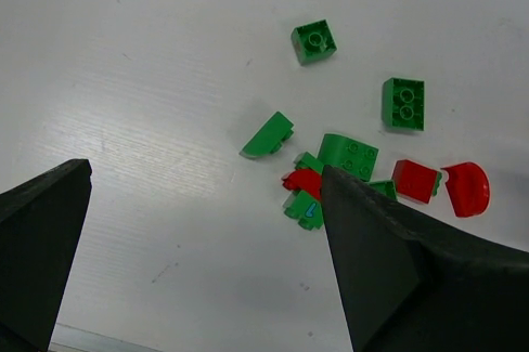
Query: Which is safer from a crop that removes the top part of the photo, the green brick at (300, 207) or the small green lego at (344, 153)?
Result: The green brick
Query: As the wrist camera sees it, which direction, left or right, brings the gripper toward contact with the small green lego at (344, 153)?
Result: Right
